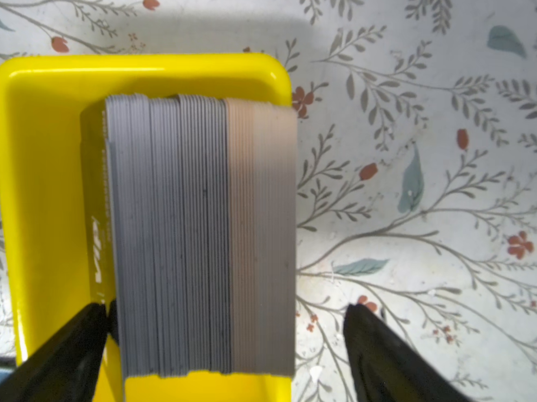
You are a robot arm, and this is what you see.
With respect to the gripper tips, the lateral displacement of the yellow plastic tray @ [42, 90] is 0.061 m left.
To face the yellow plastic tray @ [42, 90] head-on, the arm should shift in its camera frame up.
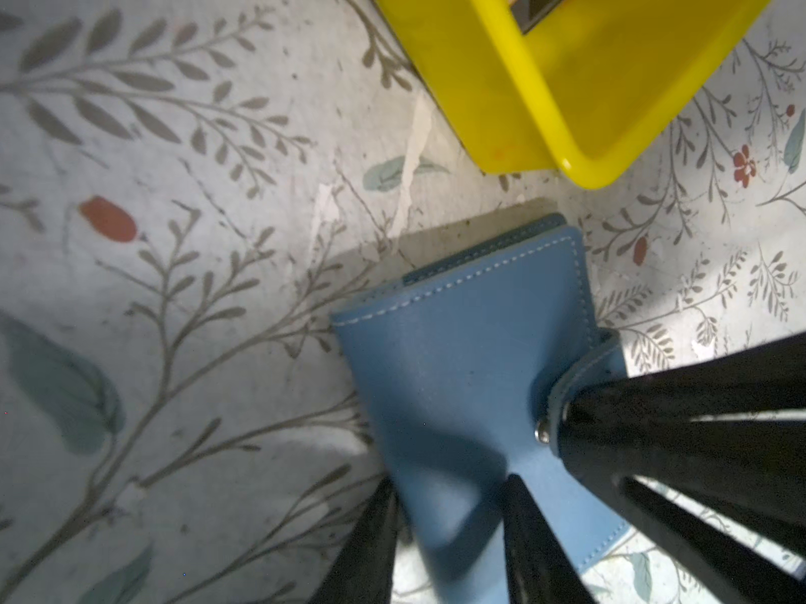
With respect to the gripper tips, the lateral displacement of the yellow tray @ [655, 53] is 0.053 m right.
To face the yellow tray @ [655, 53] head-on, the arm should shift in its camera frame up.
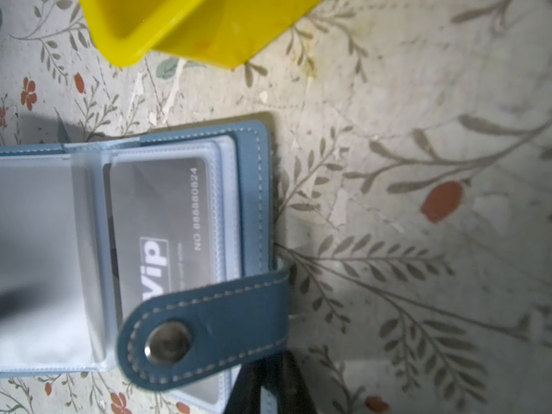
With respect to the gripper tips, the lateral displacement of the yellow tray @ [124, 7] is 0.035 m left.
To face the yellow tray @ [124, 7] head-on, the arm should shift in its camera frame up.
